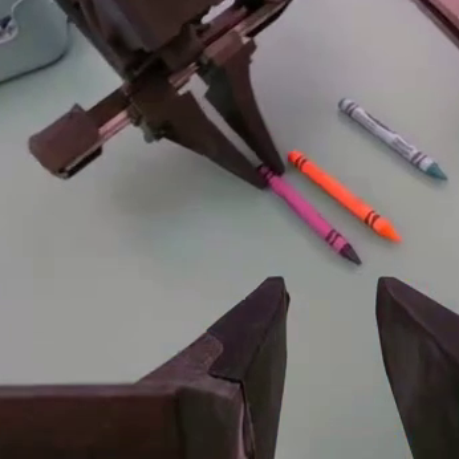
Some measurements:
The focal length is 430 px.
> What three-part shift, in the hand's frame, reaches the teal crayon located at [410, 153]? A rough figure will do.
62 mm right, 6 mm up, 166 mm forward
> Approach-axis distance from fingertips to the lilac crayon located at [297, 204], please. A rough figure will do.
148 mm
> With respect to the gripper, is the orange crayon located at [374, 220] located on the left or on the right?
right
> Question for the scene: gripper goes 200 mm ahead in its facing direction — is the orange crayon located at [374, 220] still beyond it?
no
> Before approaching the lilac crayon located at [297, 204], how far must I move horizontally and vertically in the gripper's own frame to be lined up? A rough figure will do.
7 mm left, 21 mm down
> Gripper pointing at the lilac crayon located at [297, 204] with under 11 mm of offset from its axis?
no
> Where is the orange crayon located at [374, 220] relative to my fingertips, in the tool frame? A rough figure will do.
36 mm right, 26 mm down, 135 mm forward
